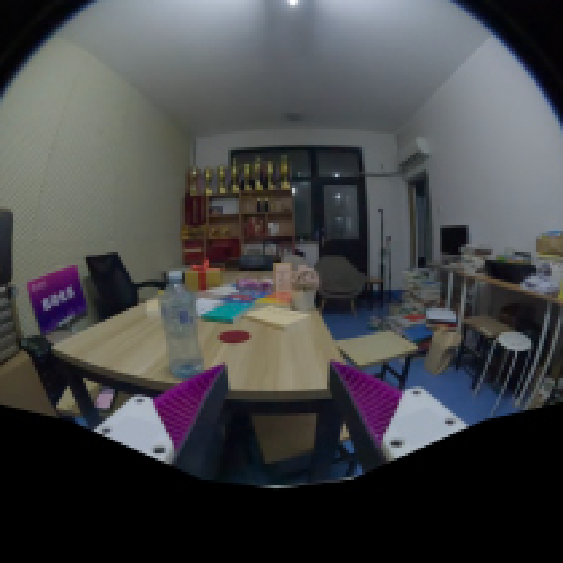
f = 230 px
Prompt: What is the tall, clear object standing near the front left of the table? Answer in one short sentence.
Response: It is a plastic bottle.

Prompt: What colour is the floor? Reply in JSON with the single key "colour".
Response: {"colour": "blue"}

Prompt: distance from camera to the long wooden table at pixel (261, 357)? Round it. Spell it out.
Response: two feet

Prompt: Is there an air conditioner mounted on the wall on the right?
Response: Yes, there is.

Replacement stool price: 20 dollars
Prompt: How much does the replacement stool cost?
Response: 20 dollars

